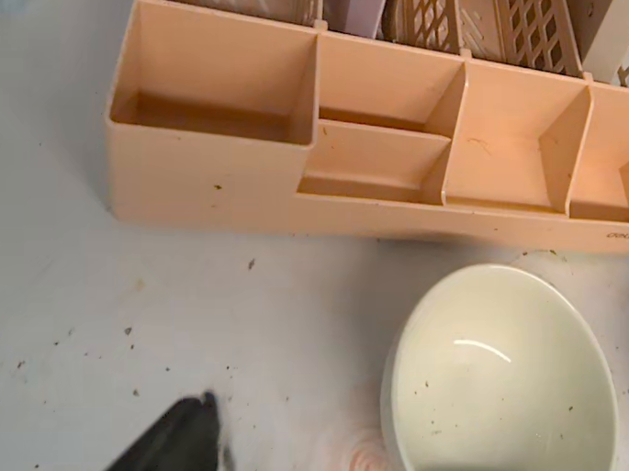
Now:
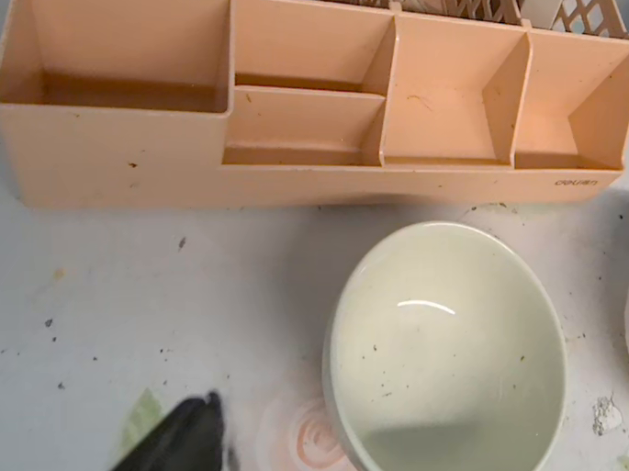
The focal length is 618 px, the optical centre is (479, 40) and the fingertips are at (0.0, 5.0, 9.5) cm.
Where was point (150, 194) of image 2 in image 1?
[227, 215]
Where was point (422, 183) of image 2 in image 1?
[480, 224]
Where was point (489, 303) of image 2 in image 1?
[541, 350]
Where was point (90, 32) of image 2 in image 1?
[187, 60]
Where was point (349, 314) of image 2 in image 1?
[408, 349]
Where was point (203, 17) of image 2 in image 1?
[290, 53]
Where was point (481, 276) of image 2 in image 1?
[535, 323]
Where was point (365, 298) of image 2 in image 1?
[423, 335]
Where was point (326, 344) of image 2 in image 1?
[386, 377]
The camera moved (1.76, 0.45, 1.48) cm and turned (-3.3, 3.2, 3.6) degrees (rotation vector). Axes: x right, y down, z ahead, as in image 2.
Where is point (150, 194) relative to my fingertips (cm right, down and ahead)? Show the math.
Same point in image 1: (227, 215)
Lens distortion: small
With the camera's turn undone = (227, 215) rotated by (3.3, -3.2, -3.6) degrees = (201, 197)
Shift in x = 201 − 150 = 51 px
Pixels from centre = 201 − 479 = -278 px
Depth = (focal length × move right − pixels from centre × move ahead) / shift = (618 × 1.76 − (-278) × 1.48) / 51 = (1087.68 − (-411.44)) / 51 = 1499.12 / 51 = 29.4 cm
Right of the camera ≈ -15.6 cm
Down from the camera ≈ 6.8 cm
From the fingertips = (right, down, depth) − fingertips = (-15.6, 6.8, 29.4) − (0.0, 5.0, 9.5) = (-15.6, 1.8, 19.9) cm
Between the fingers? no
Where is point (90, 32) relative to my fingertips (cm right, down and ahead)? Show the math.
Same point in image 1: (187, 60)
Lens distortion: small
With the camera's turn undone = (187, 60) rotated by (3.3, -3.2, -3.6) degrees = (145, 44)
Shift in x = 145 − 90 = 55 px
Pixels from centre = 145 − 479 = -334 px
Depth = (focal length × move right − pixels from centre × move ahead) / shift = (618 × 1.76 − (-334) × 1.48) / 55 = (1087.68 − (-494.32)) / 55 = 1582 / 55 = 28.8 cm
Right of the camera = (x − centre x) × depth / focal length = (90 − 479) × 28.8 / 618 = -18.1 cm
Down from the camera = (y − centre y) × depth / focal length = (32 − 40) × 28.8 / 618 = -0.4 cm
From the fingertips = (right, down, depth) − fingertips = (-18.1, -0.4, 28.8) − (0.0, 5.0, 9.5) = (-18.1, -5.4, 19.3) cm
Between the fingers? no
